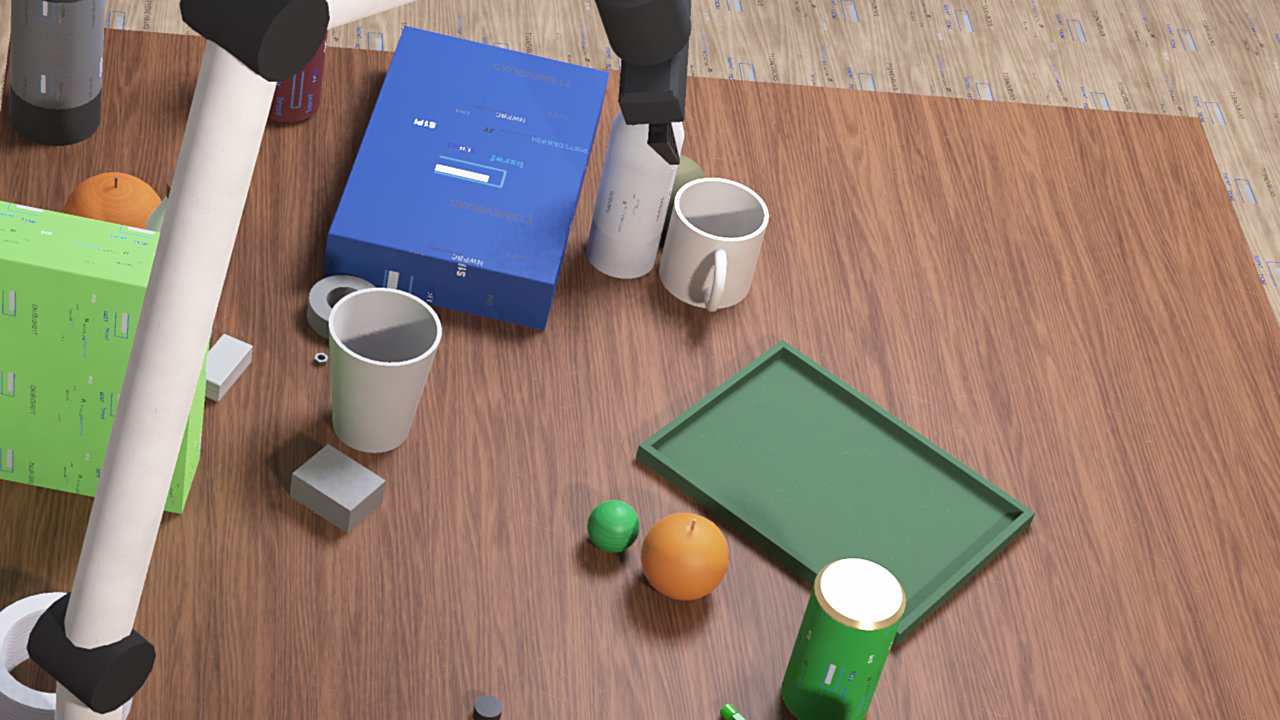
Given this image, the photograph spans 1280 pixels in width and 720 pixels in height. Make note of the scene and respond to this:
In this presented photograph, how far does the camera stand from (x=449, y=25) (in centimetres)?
352.1

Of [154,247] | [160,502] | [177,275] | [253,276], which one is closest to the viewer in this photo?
[177,275]

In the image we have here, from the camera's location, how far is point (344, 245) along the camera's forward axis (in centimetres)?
217.1

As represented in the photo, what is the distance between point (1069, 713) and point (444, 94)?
76.9cm

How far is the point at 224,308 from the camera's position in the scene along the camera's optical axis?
7.075ft

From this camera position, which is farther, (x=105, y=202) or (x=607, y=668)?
(x=105, y=202)

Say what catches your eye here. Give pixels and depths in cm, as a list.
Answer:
- block (337, 488): 200.1 cm
- cup (379, 365): 198.7 cm

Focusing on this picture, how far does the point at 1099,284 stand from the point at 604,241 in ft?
1.50

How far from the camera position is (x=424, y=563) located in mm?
1995

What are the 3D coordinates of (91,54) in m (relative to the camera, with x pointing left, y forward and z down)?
(0.456, 2.219, -0.254)

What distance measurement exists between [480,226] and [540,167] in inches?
3.89

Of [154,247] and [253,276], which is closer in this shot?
[154,247]

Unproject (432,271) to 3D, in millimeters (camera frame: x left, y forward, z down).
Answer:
(169, 2176, -72)

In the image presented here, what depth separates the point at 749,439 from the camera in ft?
7.04

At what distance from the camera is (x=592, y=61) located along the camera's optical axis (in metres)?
3.52

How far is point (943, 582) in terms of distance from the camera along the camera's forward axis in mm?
2068

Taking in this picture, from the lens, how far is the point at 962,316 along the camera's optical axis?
230.6 centimetres

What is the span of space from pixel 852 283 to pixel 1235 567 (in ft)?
1.35
